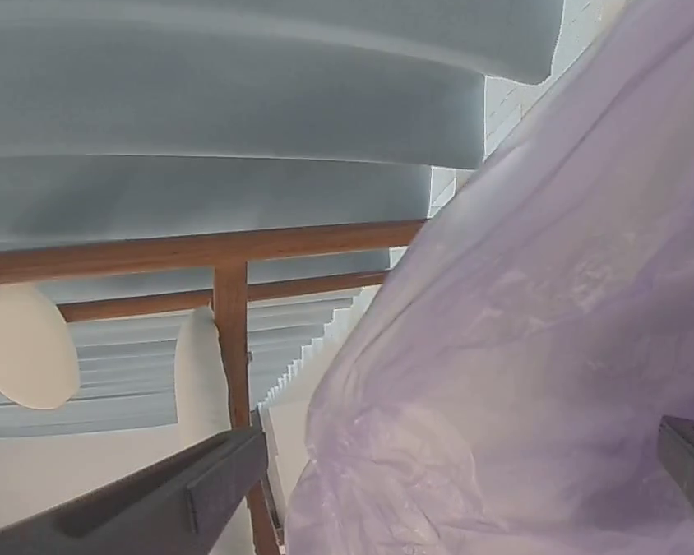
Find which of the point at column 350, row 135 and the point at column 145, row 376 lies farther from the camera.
The point at column 145, row 376.

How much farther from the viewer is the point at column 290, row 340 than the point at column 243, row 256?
105 cm.

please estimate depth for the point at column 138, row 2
28 cm.

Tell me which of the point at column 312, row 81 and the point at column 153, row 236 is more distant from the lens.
The point at column 153, row 236.

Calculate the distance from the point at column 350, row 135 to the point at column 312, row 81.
8 cm.

